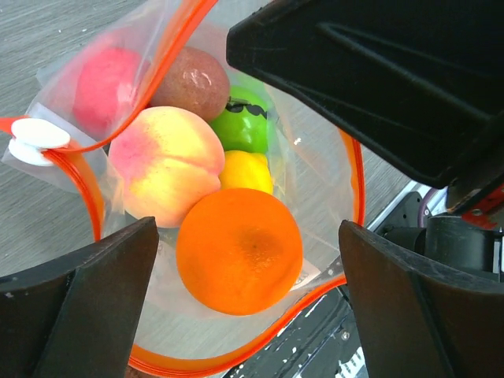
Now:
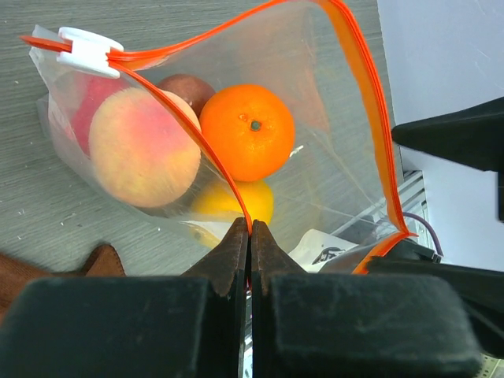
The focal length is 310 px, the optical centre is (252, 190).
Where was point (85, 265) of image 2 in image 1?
hidden
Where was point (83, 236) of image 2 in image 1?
hidden
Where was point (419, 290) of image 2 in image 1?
on the gripper
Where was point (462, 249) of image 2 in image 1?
out of view
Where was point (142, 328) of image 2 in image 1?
on the gripper
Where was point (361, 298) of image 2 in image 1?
on the gripper
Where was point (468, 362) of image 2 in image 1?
on the gripper
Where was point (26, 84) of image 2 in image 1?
out of view
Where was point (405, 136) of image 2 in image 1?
moved
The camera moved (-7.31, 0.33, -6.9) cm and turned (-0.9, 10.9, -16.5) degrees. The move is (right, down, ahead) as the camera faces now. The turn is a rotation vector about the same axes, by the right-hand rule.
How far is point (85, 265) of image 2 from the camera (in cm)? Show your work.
In image 1: hidden, so can't triangulate
Depth by eye ≈ 30.2 cm
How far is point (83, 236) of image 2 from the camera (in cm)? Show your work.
In image 1: hidden, so can't triangulate
Depth by eye ≈ 30.4 cm
